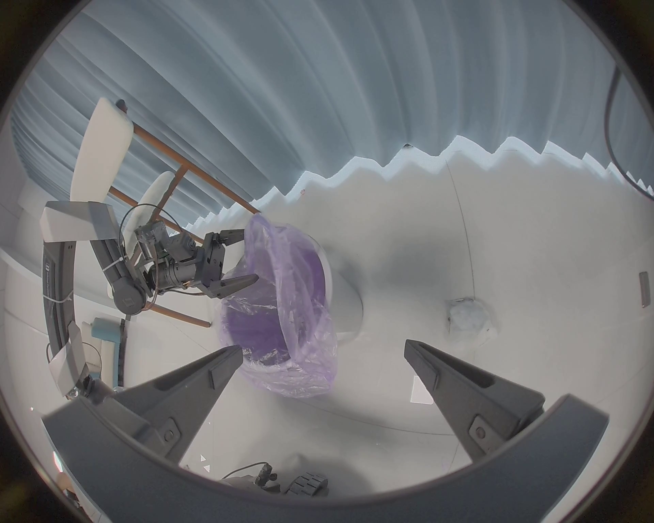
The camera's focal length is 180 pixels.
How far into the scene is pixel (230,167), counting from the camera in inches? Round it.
25 inches.
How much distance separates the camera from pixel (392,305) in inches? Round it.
15 inches.
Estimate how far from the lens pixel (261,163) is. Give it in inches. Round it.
23 inches.
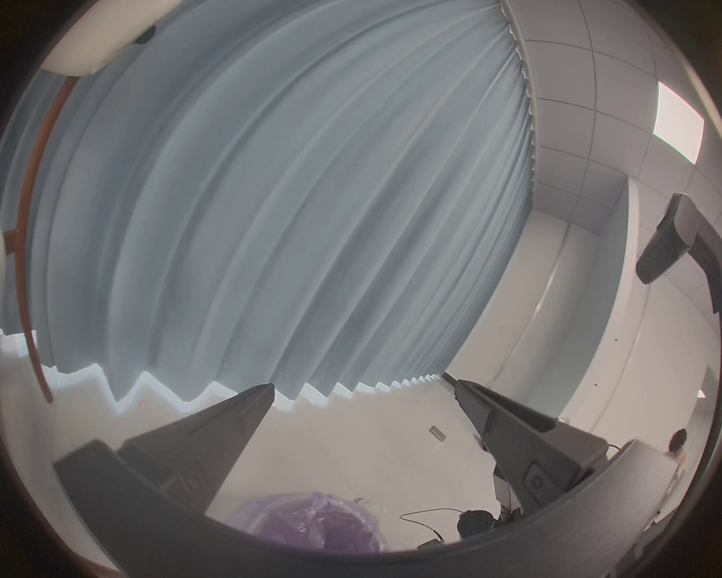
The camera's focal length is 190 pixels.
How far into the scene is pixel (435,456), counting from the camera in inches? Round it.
31 inches.
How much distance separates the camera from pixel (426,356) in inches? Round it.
61 inches.
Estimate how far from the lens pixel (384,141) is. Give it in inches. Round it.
18 inches.
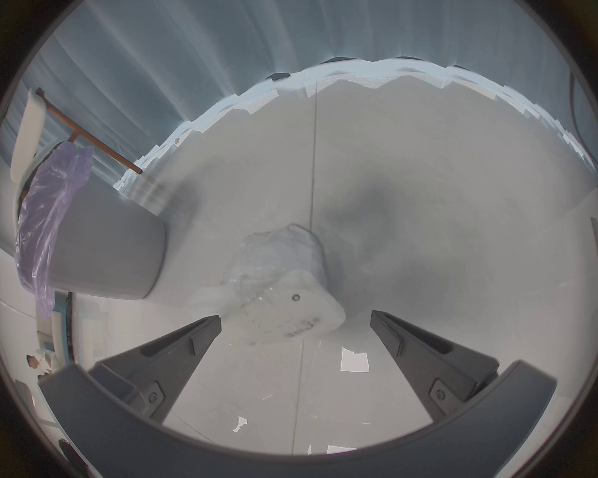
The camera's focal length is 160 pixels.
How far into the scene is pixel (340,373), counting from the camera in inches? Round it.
4 inches.
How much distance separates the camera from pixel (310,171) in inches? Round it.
8 inches.
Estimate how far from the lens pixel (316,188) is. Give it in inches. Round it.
7 inches.
